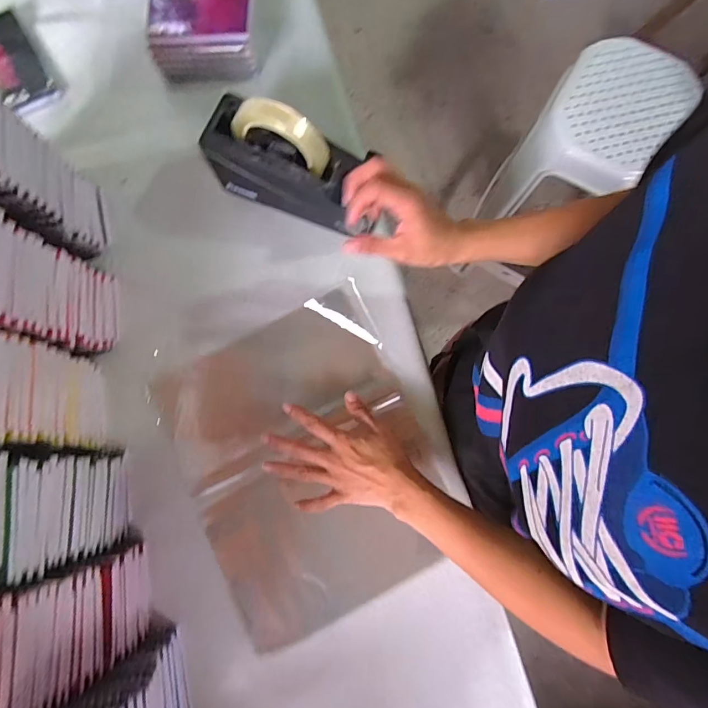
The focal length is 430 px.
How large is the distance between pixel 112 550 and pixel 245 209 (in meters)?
0.41

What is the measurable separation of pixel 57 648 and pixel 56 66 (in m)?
0.68

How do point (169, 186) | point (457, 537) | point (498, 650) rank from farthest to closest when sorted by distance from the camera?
point (169, 186) > point (498, 650) > point (457, 537)

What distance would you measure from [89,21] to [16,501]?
0.64 m

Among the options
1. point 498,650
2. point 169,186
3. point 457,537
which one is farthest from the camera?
point 169,186

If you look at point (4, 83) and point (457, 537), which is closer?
point (457, 537)

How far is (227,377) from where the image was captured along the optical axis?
1.680 ft

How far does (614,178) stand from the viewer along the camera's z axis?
2.652 ft

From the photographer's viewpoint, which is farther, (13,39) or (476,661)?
(13,39)

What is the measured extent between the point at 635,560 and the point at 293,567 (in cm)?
34.6

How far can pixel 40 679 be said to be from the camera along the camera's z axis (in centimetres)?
32.6

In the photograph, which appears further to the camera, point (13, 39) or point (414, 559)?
point (13, 39)

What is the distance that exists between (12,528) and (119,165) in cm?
43.9

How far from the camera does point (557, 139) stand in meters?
0.84

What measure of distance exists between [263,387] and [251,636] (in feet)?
0.84

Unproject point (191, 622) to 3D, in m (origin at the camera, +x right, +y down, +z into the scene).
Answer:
(-0.166, 0.274, 0.449)

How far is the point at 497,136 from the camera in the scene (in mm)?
1314

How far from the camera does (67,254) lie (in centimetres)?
44.9

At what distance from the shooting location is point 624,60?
83.0 centimetres

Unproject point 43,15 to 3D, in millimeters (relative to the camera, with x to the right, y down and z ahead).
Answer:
(-424, -464, 608)

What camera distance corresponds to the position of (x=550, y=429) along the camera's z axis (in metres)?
0.25

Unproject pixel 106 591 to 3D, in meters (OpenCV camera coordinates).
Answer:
(-0.226, 0.217, 0.405)

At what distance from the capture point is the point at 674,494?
7.73 inches
